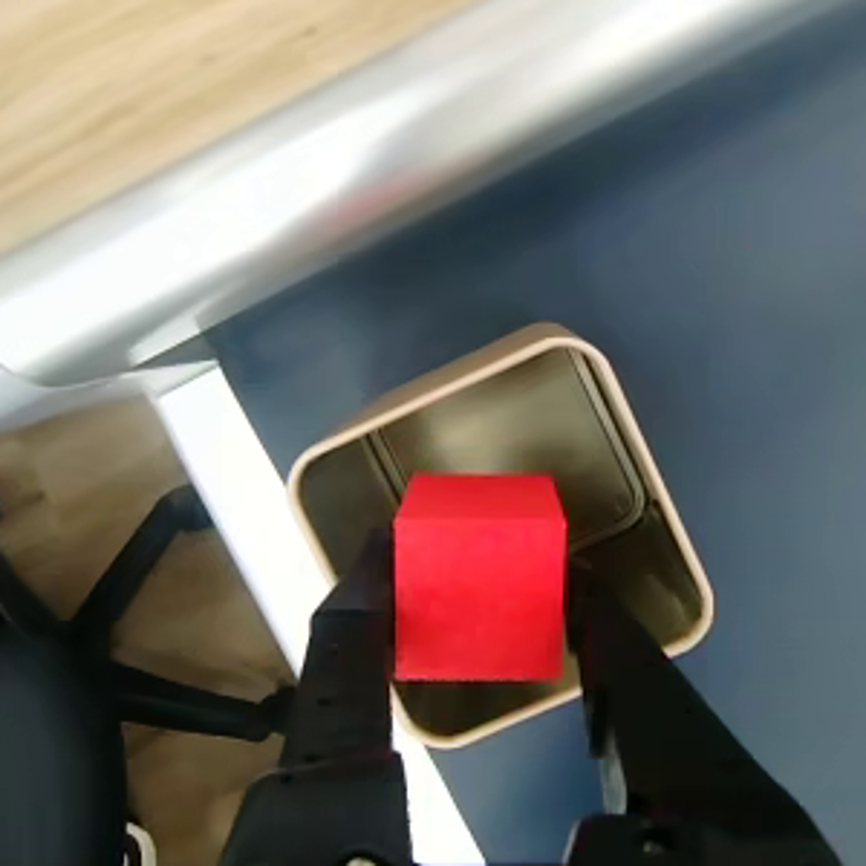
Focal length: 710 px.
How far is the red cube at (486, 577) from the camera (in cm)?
13.8
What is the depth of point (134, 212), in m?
0.125
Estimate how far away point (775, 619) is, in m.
0.222
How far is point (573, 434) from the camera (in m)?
0.208
